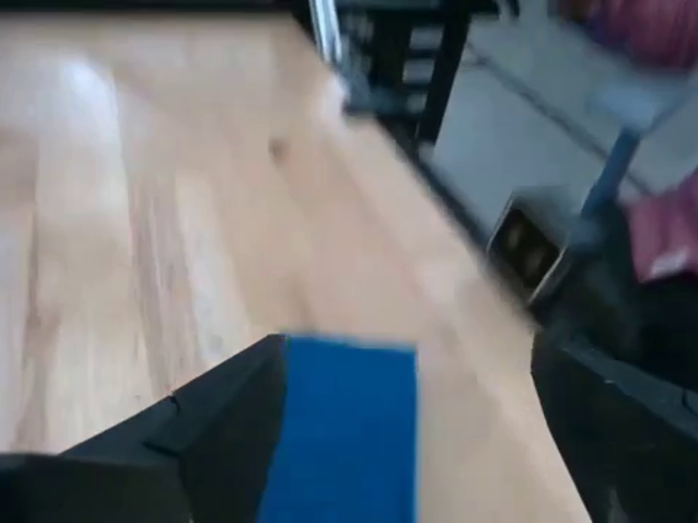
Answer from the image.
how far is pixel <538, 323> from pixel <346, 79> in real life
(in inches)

~11.5 inches

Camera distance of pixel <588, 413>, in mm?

~82 millimeters

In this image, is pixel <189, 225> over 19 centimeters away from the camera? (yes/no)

Yes

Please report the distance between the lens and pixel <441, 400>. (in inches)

~8.1 inches

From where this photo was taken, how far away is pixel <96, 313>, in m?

~0.219 meters

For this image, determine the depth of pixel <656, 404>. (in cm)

~6.7 centimeters

